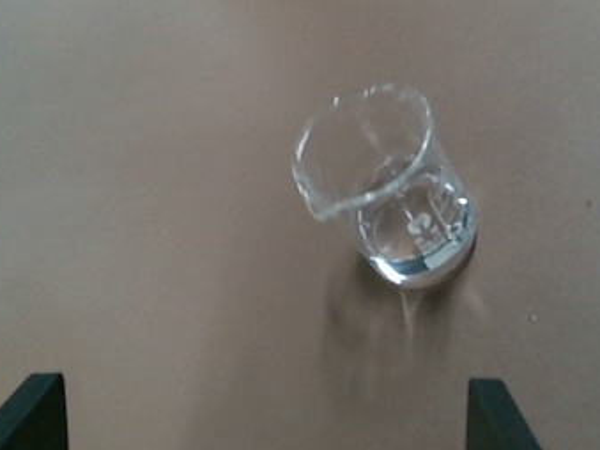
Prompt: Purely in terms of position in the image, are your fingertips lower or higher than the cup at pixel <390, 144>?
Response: lower

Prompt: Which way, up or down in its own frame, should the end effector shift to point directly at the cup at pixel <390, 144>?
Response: up

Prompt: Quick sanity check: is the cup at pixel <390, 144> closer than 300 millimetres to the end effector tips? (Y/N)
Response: Y

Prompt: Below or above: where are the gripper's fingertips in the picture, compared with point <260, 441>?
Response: above

